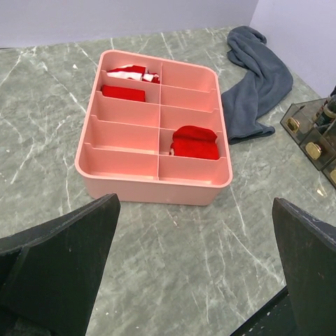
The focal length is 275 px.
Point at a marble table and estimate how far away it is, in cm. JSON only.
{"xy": [38, 105], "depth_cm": 52.2}
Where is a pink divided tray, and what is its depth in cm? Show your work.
Position in the image: (157, 189)
Opposite edges: (84, 121), (226, 137)
Apparent size = sqrt((226 - 84)^2 + (137 - 121)^2) = 143 px
Real size ≈ 23.5 cm
Distance from the camera = focal length * real size / apparent size = 275 * 23.5 / 143 = 45.2 cm
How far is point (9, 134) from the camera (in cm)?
47.1
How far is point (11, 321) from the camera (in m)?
0.072
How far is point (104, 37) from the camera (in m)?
0.698
